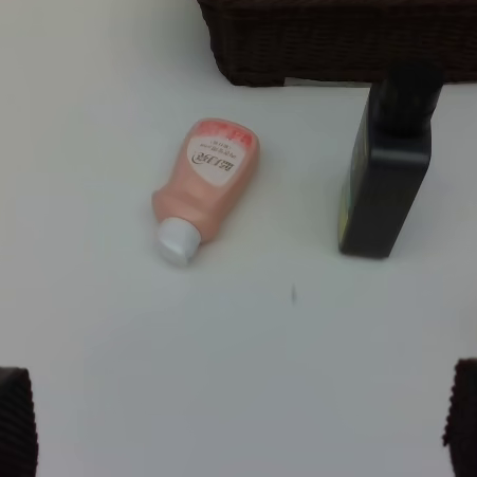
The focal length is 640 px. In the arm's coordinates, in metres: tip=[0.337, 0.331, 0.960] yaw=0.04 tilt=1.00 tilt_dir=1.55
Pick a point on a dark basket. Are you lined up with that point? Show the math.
Dark basket: pixel (316, 24)
Spot straight below the gripper: below the picture
Offset right in the picture ≈ 0.083 m
Offset up in the picture ≈ 0.339 m
Picture right, in the arm's axes = (cos(yaw), sin(yaw)) = (cos(0.04), sin(0.04)) = (0.999, 0.040)
Picture up, in the arm's axes = (-sin(yaw), cos(yaw)) = (-0.040, 0.999)
Move = offset right × picture right + offset up × picture up = 0.083 × (0.999, 0.040) + 0.339 × (-0.040, 0.999) = (0.069, 0.342) m
New position = tip + move = (0.337, 0.331) + (0.069, 0.342) = (0.406, 0.673) m
Length of the move = √(0.069² + 0.342²) = 0.349 m
Lined up (within 0.02 m)? 0.349 ≥ 0.02, so no
